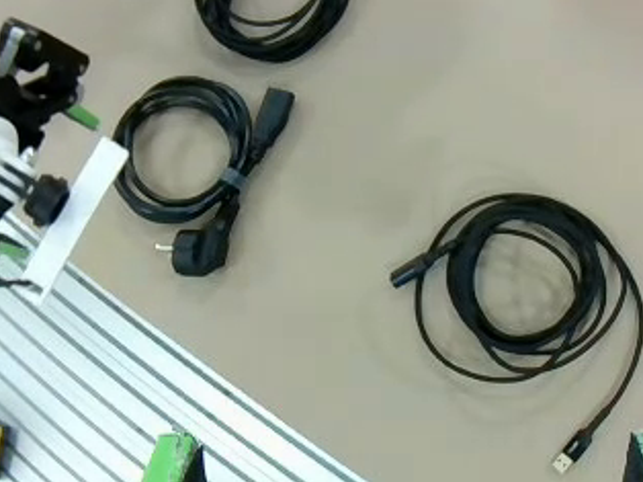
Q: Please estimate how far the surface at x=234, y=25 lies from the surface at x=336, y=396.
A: 316 mm
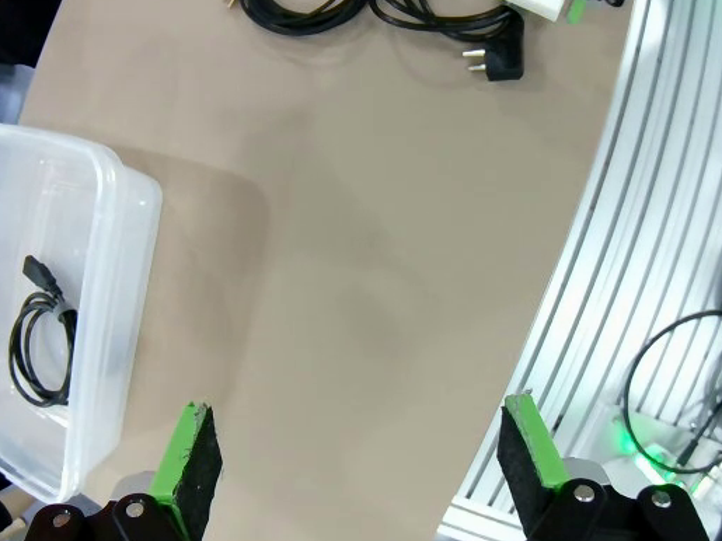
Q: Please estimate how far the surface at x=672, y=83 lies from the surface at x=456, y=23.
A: 308 mm
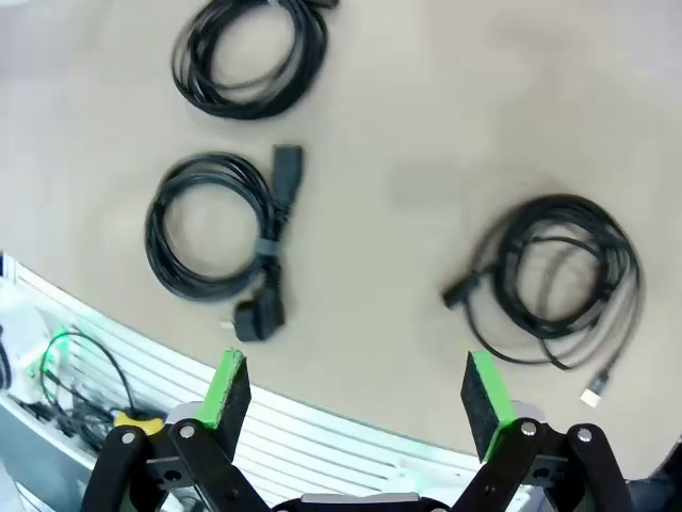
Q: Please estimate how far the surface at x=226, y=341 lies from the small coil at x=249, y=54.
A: 255 mm
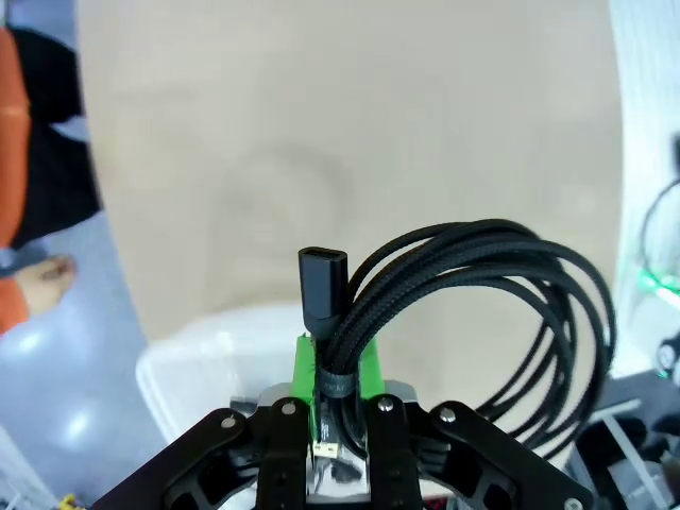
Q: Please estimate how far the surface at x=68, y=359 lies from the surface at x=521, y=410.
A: 2103 mm
